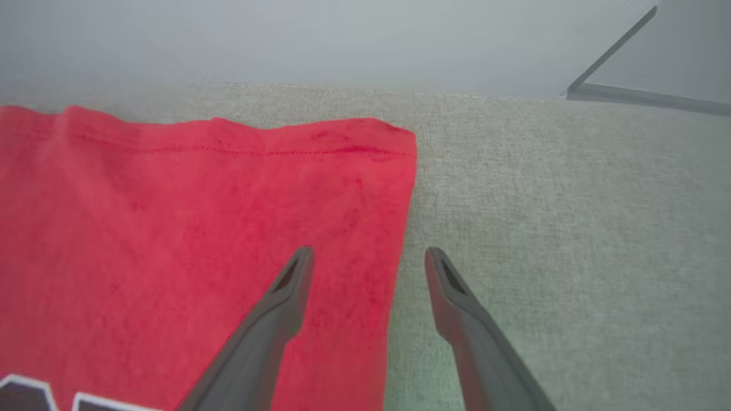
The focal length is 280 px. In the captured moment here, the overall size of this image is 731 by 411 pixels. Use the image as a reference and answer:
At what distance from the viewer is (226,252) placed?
0.155 m

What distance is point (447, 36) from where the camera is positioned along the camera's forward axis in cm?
29.9

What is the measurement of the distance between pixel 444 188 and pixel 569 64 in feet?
1.001

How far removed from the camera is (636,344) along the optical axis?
0.493 feet

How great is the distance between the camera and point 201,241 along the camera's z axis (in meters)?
0.157

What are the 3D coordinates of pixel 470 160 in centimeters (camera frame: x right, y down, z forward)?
(6.5, -2.6, 17.1)

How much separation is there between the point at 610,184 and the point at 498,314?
113 millimetres

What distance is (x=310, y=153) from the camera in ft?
0.591

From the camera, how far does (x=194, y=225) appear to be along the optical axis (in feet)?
0.526

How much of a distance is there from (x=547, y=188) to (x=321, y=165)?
0.139m

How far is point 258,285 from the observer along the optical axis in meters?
0.146

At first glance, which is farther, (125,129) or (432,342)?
(125,129)

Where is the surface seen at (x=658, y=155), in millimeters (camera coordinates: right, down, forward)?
(194, -32, 179)

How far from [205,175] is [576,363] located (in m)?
0.234

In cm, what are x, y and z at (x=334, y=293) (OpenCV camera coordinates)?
(-1.5, 4.6, 14.7)

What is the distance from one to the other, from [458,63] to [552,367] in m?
0.319

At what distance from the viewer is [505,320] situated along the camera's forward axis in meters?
0.148

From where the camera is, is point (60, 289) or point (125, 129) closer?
point (60, 289)

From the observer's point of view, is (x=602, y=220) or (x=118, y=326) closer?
(x=118, y=326)

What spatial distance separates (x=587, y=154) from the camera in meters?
0.176

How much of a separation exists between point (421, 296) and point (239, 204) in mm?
116
